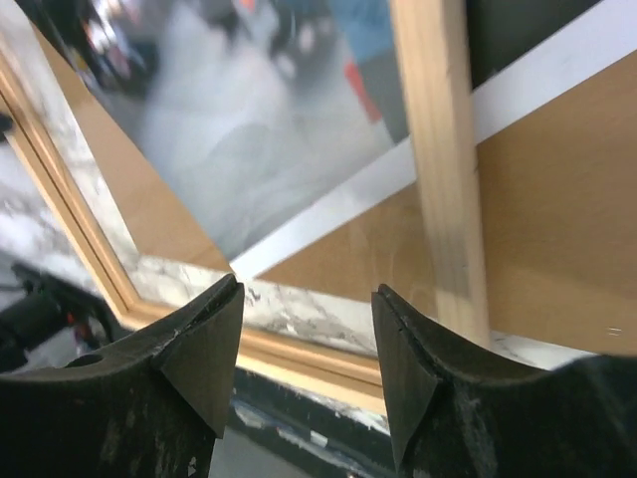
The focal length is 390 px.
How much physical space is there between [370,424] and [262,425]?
0.138 meters

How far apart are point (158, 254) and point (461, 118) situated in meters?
0.246

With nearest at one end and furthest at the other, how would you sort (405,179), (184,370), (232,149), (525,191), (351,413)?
(184,370) → (525,191) → (405,179) → (232,149) → (351,413)

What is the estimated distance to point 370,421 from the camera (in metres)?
0.274

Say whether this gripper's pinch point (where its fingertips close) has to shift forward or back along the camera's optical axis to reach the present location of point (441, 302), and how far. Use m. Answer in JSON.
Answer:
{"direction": "forward", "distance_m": 0.020}

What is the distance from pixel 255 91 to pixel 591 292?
0.159 meters

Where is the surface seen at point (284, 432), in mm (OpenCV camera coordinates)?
(-34, 173, 352)

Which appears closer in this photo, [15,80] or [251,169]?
[251,169]

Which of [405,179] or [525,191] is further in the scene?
[405,179]

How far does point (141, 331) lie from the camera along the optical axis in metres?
0.096

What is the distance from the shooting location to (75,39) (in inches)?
8.62

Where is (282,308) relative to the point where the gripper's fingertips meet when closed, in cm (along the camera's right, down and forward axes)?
(-2.0, 2.4, 10.7)

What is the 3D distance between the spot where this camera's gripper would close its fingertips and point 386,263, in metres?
0.054

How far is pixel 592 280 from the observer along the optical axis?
0.461ft

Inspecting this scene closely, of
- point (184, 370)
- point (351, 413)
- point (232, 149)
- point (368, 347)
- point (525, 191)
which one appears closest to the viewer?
point (184, 370)

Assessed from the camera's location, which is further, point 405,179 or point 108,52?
point 108,52

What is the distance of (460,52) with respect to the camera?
0.398 feet

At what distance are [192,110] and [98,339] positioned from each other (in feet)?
1.368

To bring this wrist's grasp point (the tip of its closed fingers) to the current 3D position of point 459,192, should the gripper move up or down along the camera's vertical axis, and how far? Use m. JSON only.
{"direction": "up", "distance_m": 0.037}

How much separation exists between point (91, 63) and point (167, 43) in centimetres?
7.0

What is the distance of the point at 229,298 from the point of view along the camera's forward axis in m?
0.138

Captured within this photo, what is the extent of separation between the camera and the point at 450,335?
0.308 ft

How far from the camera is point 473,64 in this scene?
0.410ft

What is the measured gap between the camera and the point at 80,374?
64 millimetres

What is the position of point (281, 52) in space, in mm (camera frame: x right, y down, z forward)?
(-17, -77, 158)

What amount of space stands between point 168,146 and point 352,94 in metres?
0.125

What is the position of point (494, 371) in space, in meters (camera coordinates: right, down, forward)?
(0.030, 0.023, 0.067)
